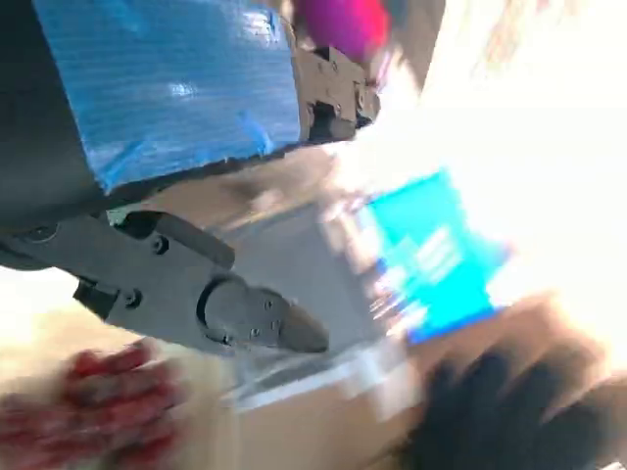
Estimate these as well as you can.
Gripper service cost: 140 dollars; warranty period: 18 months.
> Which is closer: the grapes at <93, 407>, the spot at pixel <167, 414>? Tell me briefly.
Closer: the grapes at <93, 407>
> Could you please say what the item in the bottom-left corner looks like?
A bunch of red grapes.
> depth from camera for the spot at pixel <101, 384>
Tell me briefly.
It's roughly 21.7cm from the lens.
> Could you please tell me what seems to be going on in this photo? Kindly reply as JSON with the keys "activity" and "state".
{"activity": "a robot gripper moving over a cluttered surface", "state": "in motion, with a blurred background"}
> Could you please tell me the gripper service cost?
The gripper service cost is 140 dollars.
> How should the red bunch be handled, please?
Gently, without squeezing it.
